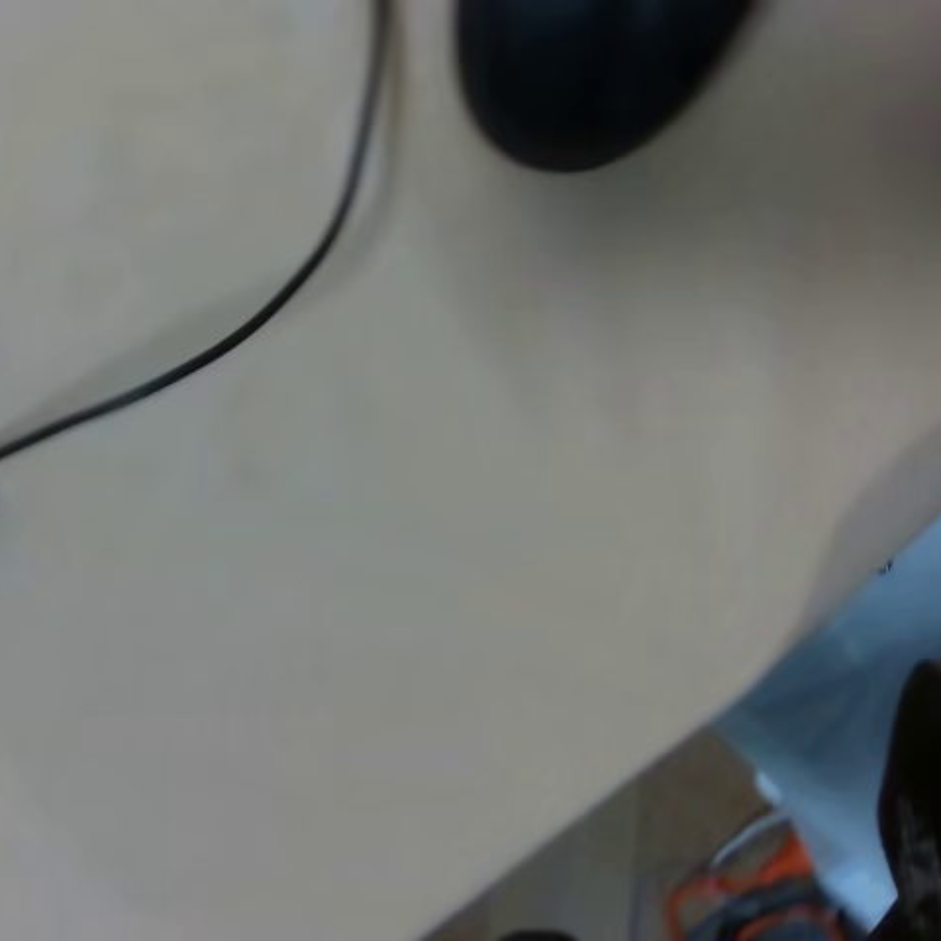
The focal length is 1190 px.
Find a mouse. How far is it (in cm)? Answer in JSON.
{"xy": [571, 83], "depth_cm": 24.5}
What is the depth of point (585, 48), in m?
0.243
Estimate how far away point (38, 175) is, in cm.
26.2
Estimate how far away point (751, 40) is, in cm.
24.5
